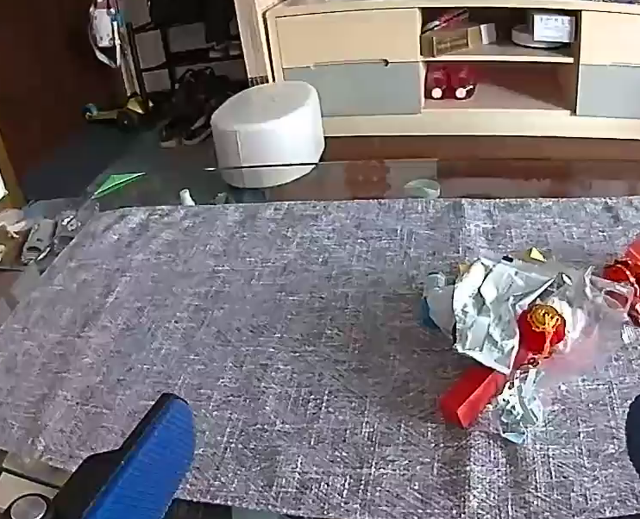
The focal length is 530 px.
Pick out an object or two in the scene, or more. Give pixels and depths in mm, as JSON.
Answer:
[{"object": "trash", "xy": [526, 331], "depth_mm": 363}, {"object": "grey cloth", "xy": [241, 314], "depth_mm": 499}]

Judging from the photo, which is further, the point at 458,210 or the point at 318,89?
the point at 318,89

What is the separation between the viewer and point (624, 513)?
26.8cm

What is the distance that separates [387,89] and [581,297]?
1392 mm

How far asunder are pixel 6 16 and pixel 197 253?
6.728 feet

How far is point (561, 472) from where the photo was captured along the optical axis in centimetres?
30.5

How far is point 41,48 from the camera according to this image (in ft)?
6.873

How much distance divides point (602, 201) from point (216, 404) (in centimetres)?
47.6

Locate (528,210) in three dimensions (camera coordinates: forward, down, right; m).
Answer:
(0.564, -0.055, 0.233)

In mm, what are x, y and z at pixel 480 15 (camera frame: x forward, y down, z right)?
(1577, -818, 508)

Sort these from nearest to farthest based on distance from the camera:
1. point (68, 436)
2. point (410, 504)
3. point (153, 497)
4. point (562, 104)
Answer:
point (153, 497)
point (410, 504)
point (68, 436)
point (562, 104)

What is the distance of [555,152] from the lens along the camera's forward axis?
1.540 metres

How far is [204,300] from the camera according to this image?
525 millimetres

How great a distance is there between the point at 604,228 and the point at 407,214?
222 millimetres

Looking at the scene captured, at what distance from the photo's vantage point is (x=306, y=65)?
1.667 m

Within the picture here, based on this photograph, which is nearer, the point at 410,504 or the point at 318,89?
the point at 410,504

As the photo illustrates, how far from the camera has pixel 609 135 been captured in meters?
1.533

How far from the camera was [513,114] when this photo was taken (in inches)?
63.07
